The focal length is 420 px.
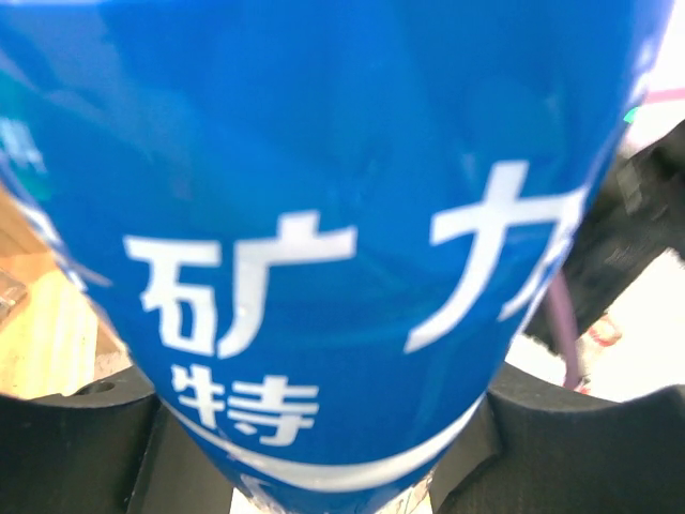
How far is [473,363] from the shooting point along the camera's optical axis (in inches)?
2.40

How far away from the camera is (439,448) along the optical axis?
75 millimetres

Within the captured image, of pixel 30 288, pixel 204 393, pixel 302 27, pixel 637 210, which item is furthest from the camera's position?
pixel 30 288

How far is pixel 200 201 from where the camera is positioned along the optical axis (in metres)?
0.043

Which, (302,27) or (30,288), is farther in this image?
(30,288)

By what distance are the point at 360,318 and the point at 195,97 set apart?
30mm

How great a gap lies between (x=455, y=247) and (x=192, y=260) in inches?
1.17

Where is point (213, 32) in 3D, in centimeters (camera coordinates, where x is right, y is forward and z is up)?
(-1.1, 3.6, 2.0)

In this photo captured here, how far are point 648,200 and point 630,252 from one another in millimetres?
31

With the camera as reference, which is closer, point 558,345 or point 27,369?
point 27,369

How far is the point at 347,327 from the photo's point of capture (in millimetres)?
52

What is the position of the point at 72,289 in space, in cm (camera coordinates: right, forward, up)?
(-18.0, 28.6, -2.0)

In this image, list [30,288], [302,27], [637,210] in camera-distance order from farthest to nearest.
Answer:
[30,288]
[637,210]
[302,27]

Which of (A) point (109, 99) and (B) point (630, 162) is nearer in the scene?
(A) point (109, 99)

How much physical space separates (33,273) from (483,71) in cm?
33.6

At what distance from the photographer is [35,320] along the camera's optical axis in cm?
27.3

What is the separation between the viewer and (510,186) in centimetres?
4.6

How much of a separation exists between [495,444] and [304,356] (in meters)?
0.038

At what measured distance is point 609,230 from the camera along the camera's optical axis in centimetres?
24.5

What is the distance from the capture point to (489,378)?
2.68 inches

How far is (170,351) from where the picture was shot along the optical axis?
5.7 cm

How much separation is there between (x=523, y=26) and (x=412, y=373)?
0.138 feet

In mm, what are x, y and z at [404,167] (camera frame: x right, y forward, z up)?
(7, 42, 9)
